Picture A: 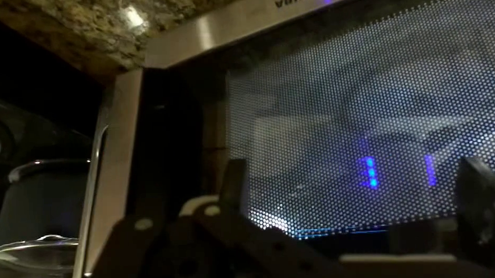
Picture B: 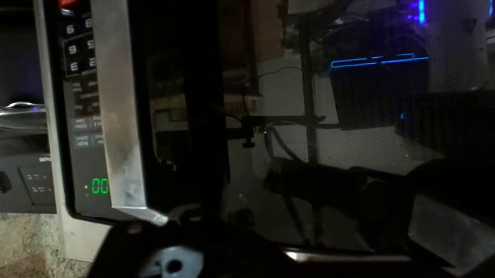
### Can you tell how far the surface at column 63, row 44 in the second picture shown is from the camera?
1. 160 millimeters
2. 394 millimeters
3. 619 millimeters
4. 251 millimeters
4

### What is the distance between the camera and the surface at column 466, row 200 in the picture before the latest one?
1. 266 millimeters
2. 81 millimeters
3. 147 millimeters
3

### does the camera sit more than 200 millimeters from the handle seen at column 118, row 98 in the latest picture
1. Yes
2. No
2

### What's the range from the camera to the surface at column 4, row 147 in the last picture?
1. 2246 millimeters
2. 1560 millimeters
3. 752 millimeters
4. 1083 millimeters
3

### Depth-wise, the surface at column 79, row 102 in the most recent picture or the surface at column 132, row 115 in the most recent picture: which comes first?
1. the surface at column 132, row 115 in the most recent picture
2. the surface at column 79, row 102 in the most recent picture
1

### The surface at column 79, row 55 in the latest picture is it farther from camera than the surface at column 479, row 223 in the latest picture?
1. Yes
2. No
1

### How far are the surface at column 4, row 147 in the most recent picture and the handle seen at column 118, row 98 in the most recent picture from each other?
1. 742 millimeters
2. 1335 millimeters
1

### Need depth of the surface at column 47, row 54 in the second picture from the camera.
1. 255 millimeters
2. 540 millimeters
1

